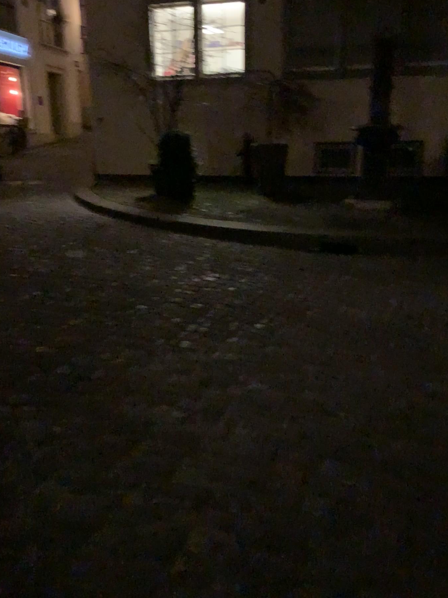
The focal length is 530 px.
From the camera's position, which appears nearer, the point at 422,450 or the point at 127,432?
the point at 422,450

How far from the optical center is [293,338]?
3.19 meters

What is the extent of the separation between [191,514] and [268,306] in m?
2.10

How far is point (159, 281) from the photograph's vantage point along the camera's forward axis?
4.29m

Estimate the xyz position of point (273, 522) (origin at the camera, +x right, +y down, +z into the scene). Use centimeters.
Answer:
(16, 74, 176)

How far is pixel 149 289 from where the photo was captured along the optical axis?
13.5 ft

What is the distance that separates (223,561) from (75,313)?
2.34 metres

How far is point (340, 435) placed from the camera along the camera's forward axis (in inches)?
88.0

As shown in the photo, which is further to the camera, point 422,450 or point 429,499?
point 422,450

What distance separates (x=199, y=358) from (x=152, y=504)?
1.18 meters

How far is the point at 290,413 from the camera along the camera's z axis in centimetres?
242

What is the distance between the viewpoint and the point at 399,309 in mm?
3643

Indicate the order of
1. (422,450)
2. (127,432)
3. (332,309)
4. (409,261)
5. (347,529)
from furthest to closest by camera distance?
(409,261)
(332,309)
(127,432)
(422,450)
(347,529)

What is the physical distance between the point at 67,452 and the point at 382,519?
123cm

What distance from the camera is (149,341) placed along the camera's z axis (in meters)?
3.19

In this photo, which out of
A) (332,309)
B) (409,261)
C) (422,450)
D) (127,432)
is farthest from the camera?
(409,261)

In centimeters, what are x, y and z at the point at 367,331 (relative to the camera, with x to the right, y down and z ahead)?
(89, 20, 327)

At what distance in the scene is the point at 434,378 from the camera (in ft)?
8.80

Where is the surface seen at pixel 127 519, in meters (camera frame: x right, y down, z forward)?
(-0.33, 0.74, 1.79)

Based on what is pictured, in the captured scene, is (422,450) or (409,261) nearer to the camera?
(422,450)

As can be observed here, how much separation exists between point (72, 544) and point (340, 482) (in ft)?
3.12

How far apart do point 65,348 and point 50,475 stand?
1.17m

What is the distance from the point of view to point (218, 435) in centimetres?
226
